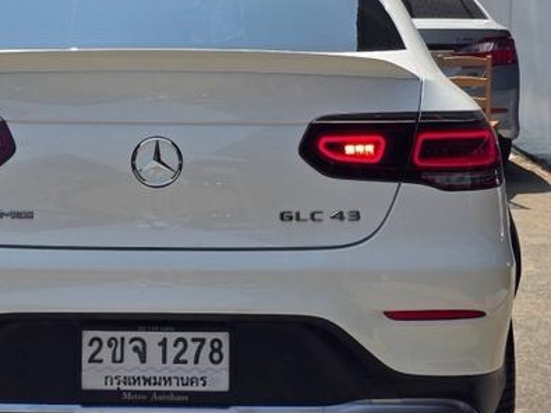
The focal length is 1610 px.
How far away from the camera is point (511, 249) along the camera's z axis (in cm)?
411

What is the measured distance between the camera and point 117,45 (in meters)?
4.21

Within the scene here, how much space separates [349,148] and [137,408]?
81 cm

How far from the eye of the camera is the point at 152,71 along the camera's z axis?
388 cm

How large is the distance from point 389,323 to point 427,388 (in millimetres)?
205

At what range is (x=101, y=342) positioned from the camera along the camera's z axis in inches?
152

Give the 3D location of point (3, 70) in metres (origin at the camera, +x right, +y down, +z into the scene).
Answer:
(-0.66, -0.33, 3.86)

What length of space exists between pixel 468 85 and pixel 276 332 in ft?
26.2

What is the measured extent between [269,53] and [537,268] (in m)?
4.64

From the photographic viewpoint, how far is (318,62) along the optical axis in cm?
394

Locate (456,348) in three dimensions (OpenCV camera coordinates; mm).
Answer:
(440, 344, 3967)

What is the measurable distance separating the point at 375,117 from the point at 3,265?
0.96 m

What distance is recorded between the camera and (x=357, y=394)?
3.93m

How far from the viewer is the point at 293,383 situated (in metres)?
3.90

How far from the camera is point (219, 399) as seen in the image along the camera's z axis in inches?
154

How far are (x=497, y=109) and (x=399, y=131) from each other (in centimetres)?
812

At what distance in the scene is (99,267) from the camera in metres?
3.80

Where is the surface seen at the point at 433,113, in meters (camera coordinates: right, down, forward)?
(0.38, -0.23, 3.96)
